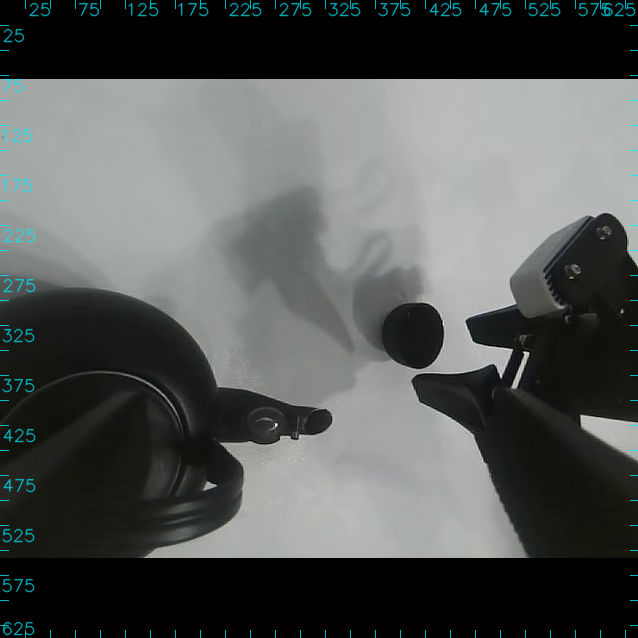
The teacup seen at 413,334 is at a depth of 37.8 cm.
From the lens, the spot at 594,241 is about 23.5 cm away.
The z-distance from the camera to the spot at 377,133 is 39.0 cm.
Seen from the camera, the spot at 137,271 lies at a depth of 29.2 cm.
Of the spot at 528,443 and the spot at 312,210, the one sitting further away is the spot at 312,210.
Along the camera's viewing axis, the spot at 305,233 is 35.6 cm out.
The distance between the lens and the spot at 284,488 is 34.9 cm.
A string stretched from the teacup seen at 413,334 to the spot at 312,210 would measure 12.2 cm.
